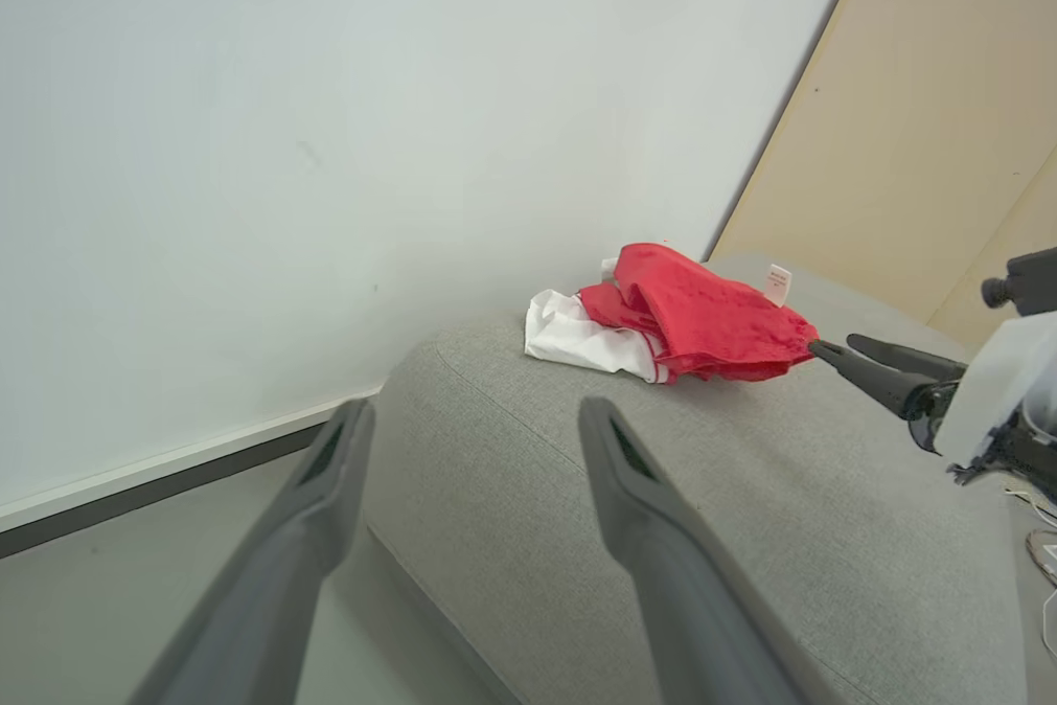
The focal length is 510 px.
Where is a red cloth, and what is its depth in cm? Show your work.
Pixel: (739, 338)
Endpoints: (604, 283), (787, 369)
Apparent size = sqrt((787 - 604)^2 + (369 - 283)^2) = 202 px
Physical size: about 18.5 cm
Depth = focal length * physical size / apparent size = 510 * 18.5 / 202 = 46.7 cm
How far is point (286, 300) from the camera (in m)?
0.63
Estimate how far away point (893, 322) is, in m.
0.79
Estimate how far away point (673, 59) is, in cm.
93.0
